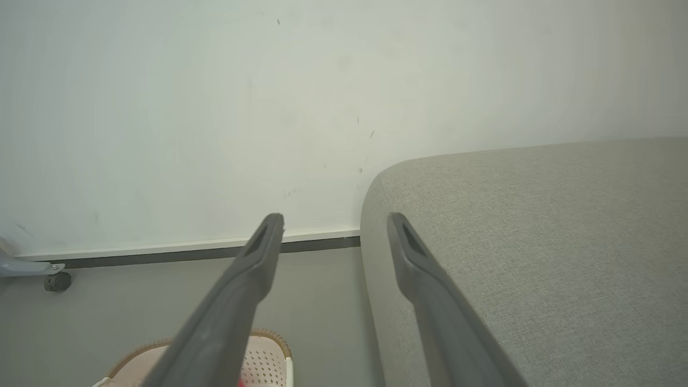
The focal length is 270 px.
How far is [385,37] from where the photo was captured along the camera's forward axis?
52.5 centimetres

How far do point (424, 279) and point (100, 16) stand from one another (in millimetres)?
776

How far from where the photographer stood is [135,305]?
686 mm

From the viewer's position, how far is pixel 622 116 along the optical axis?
2.015ft

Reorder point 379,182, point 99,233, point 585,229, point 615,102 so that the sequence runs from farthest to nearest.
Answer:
1. point 99,233
2. point 615,102
3. point 379,182
4. point 585,229

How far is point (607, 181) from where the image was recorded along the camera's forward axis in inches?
13.36

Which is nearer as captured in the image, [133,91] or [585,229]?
[585,229]

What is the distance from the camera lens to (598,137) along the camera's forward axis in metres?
0.641

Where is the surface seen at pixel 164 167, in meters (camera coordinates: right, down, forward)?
(-0.455, -0.121, 0.653)

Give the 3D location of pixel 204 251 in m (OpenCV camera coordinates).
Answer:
(-0.426, 0.113, 0.793)

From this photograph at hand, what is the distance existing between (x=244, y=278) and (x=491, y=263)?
26.0cm

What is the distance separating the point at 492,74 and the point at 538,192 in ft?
1.208

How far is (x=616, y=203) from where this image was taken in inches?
11.77

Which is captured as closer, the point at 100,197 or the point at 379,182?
the point at 379,182

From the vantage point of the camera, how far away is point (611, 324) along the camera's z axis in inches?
7.41

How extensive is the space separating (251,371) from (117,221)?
0.604m

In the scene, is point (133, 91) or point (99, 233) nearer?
point (133, 91)

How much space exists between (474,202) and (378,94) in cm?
36.1

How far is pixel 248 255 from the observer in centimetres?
9.0

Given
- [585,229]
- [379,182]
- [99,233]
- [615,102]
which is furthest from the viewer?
[99,233]

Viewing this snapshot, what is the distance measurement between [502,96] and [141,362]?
0.905 metres

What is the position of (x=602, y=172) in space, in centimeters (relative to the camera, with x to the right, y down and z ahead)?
(37.7, -6.1, 35.8)

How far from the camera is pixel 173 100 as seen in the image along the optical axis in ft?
1.881
